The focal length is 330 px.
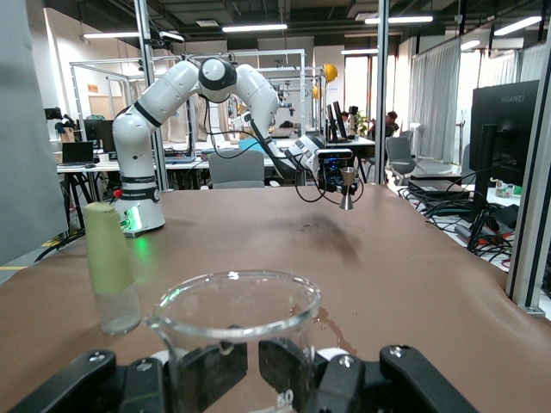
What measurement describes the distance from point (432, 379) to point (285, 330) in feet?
0.142

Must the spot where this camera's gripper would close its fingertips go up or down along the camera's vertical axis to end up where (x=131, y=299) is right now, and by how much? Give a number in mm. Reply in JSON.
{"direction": "down", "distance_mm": 110}

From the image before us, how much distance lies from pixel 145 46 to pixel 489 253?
1.686 metres

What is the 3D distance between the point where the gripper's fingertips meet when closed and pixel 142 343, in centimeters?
50.2

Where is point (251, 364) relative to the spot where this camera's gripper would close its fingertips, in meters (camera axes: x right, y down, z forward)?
(0.003, -0.013, -0.064)

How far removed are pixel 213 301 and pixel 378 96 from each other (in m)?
1.688

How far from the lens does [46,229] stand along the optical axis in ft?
5.822

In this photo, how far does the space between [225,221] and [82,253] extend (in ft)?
1.563

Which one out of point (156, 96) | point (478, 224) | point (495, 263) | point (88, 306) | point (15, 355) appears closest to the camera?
point (15, 355)

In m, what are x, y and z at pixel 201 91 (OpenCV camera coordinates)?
(-0.252, -0.383, 1.095)

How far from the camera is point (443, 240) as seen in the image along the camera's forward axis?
3.208 ft

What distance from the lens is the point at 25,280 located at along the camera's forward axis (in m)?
0.830

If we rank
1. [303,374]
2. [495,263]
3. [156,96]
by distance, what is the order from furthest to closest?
[156,96] > [495,263] > [303,374]

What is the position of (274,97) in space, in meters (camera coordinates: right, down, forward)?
(-0.010, -0.355, 1.071)

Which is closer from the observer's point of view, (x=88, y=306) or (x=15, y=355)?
(x=15, y=355)

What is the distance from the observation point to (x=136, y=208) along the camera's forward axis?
3.629 ft

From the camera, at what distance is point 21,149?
5.233 ft

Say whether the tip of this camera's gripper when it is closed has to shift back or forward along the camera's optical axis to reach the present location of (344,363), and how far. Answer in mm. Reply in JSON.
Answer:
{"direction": "back", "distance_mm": 54}

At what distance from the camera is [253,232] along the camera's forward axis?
1.112 m

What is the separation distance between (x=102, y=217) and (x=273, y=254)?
483 millimetres

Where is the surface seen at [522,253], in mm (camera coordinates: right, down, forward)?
(453, 84, 611)

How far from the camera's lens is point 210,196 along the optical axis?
5.473 ft

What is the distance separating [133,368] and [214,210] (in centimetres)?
131.4

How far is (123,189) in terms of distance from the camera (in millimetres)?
1104

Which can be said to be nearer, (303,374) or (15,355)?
(303,374)

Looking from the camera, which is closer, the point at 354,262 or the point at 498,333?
the point at 498,333

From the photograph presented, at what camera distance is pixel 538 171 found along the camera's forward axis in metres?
0.565
